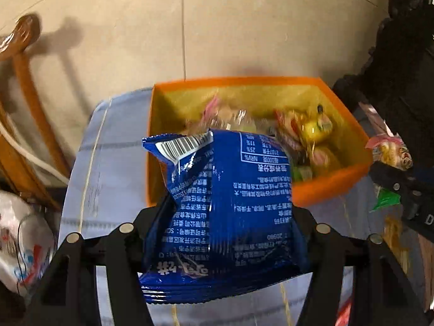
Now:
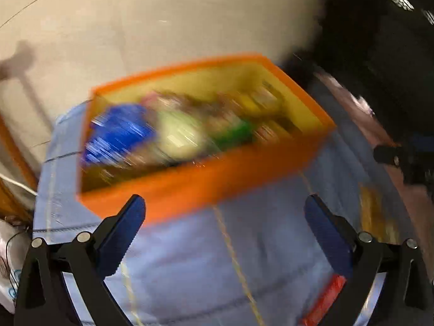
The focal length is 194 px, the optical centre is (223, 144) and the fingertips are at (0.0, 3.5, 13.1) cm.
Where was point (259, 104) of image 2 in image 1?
[315, 127]
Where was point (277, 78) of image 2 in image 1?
[333, 104]
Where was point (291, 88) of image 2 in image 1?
[344, 117]
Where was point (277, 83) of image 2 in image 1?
[332, 109]
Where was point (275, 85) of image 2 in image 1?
[329, 111]
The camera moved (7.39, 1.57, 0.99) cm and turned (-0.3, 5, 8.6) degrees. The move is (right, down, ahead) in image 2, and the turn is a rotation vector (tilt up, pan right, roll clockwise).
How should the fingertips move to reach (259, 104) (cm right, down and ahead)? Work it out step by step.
Match in image 1: (315, 127)
Lens distortion: too large to triangulate
Depth by eye ≈ 31.9 cm
Right of the camera ≈ 6.2 cm
Down from the camera ≈ -6.6 cm
Offset = (right, down, depth) − fingertips = (6.2, -6.6, 31.9) − (0.0, 3.5, 13.1) = (6.2, -10.1, 18.8) cm
Between the fingers? no
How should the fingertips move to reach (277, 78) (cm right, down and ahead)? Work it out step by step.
Match in image 1: (333, 104)
Lens distortion: too large to triangulate
Depth by eye ≈ 32.6 cm
Right of the camera ≈ 9.9 cm
Down from the camera ≈ -11.9 cm
Offset = (right, down, depth) − fingertips = (9.9, -11.9, 32.6) − (0.0, 3.5, 13.1) = (9.9, -15.4, 19.5) cm
Between the fingers? no
